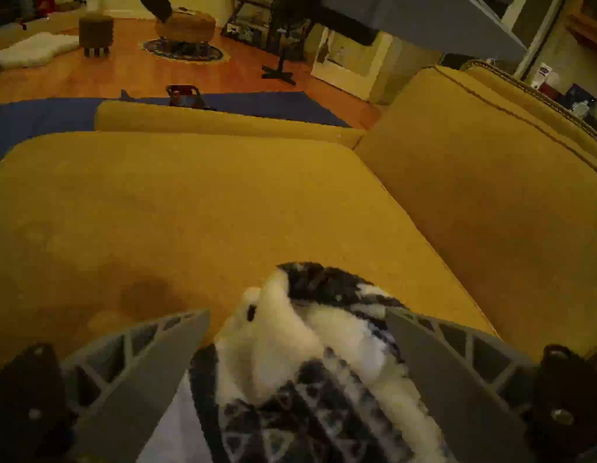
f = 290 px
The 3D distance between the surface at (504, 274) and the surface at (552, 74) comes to 72.2 inches.
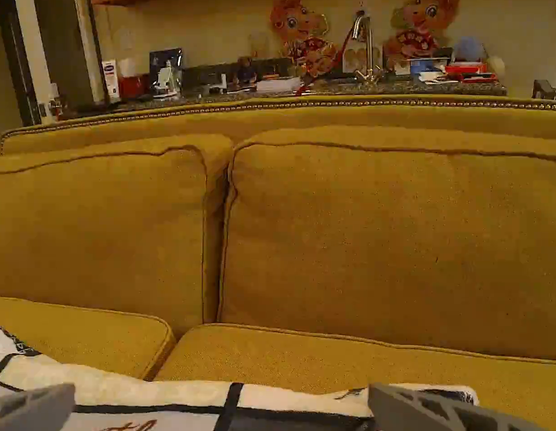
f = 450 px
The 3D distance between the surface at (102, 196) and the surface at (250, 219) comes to 10.3 inches.
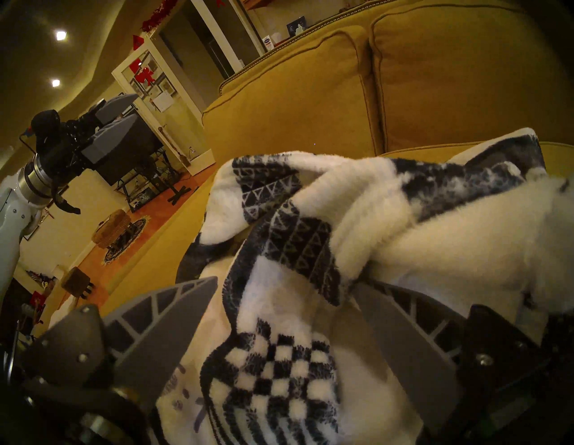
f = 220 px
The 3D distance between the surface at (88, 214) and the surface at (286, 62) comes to 201.1 inches.
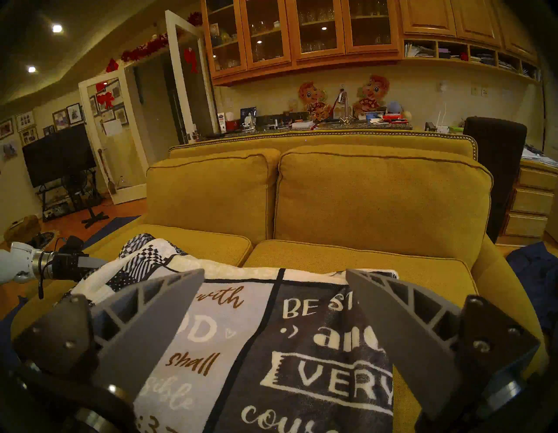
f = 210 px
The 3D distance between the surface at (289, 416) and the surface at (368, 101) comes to 87.3 inches.
